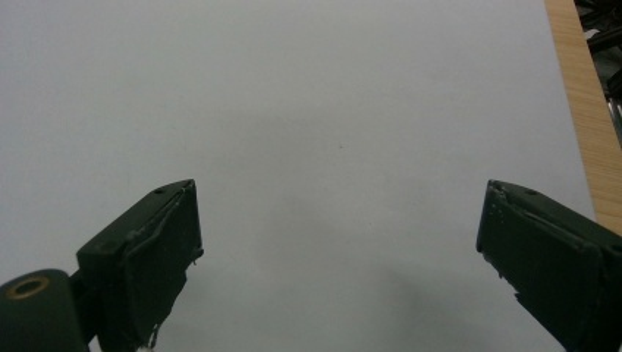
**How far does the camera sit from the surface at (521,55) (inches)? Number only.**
8.1

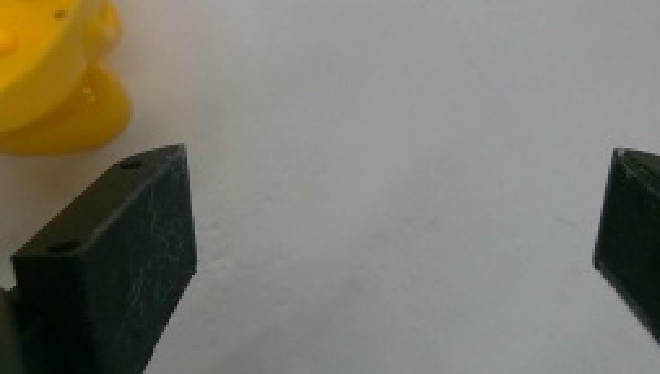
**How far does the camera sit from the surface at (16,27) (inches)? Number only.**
6.5

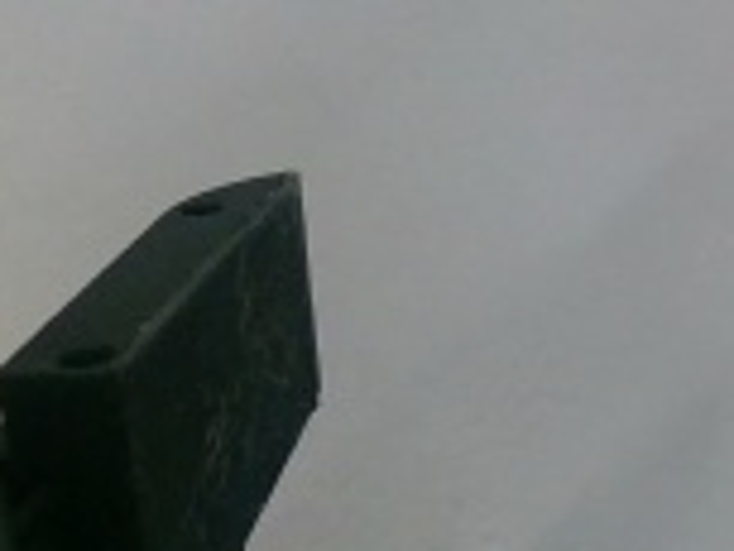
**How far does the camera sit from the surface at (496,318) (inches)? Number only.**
7.8

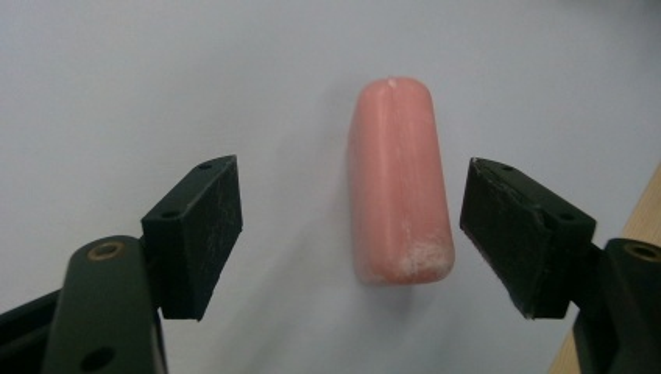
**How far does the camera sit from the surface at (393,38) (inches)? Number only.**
8.0

